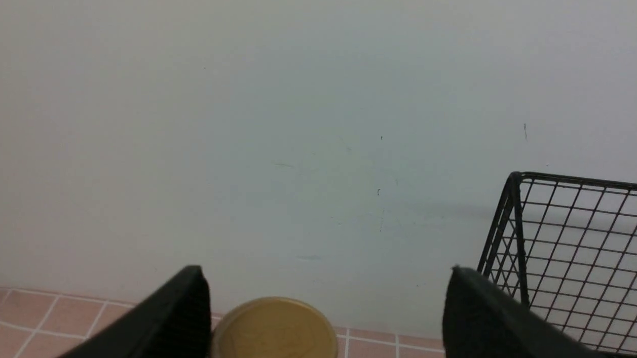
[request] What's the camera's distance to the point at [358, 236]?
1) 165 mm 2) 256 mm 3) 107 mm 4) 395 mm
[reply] 4
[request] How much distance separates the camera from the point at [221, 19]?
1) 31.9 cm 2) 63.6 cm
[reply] 1
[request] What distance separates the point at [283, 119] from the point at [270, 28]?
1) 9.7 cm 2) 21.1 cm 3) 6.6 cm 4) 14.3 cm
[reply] 3
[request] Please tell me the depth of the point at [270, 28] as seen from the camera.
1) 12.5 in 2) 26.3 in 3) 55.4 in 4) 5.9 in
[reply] 1
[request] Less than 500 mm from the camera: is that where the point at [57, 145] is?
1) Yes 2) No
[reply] 1
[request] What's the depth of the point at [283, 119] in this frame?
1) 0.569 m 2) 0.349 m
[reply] 2
